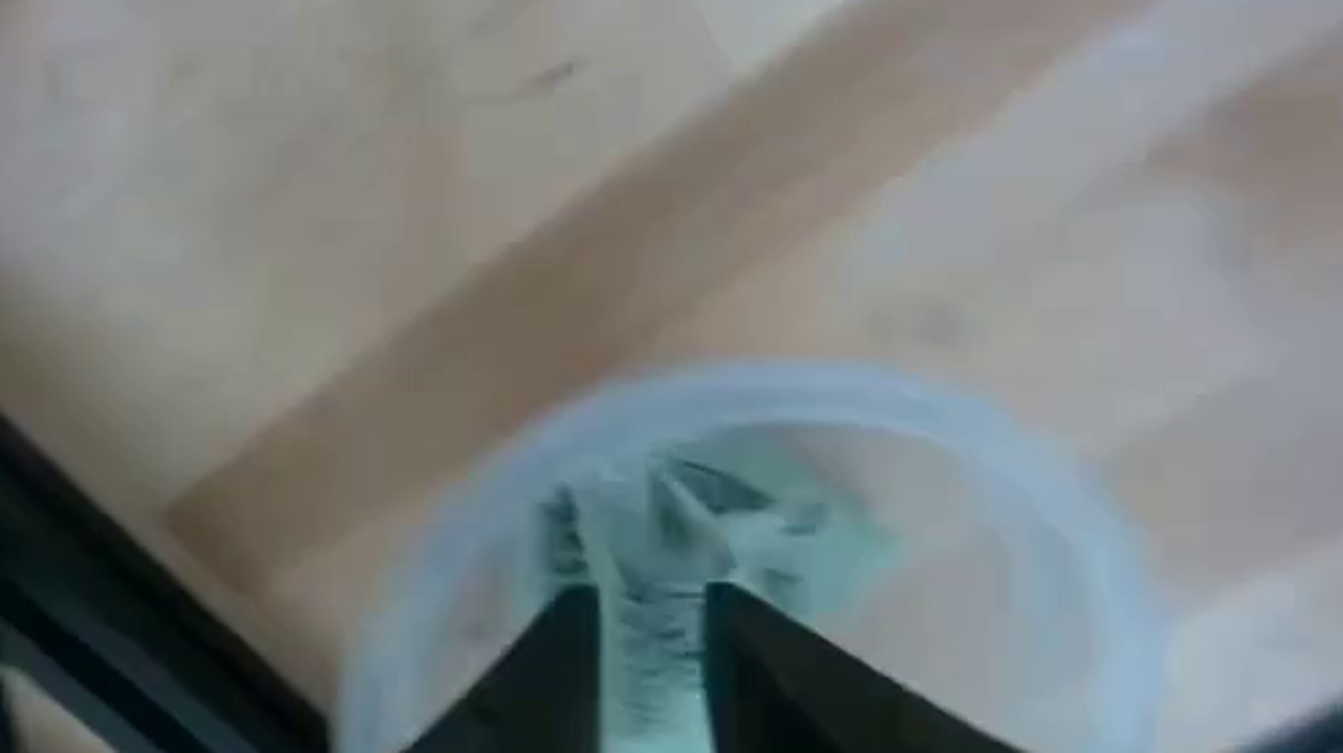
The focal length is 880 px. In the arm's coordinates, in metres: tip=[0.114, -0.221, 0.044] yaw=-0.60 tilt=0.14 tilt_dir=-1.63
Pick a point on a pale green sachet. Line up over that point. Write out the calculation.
Pale green sachet: at (656, 691)
Where the gripper would land: (610, 478)
Gap right in the image ≈ 0.006 m
Gap up in the image ≈ -0.028 m
Image right, in the arm's axes = (cos(yaw), sin(yaw)) = (cos(-0.60), sin(-0.60)) = (0.825, -0.565)
Image up, in the arm's axes = (-sin(yaw), cos(yaw)) = (0.565, 0.825)
Move = gap right × image right + gap up × image up = 0.006 × (0.825, -0.565) + (-0.028) × (0.565, 0.825) = (-0.011, -0.026) m
Target = tip + move = (0.114, -0.221) + (-0.011, -0.026) = (0.103, -0.247) m
Length of the move = √((-0.011)² + (-0.026)²) = 0.028 m
Lined up to begin with (within 0.02 m)? 0.028 ≥ 0.02, so no
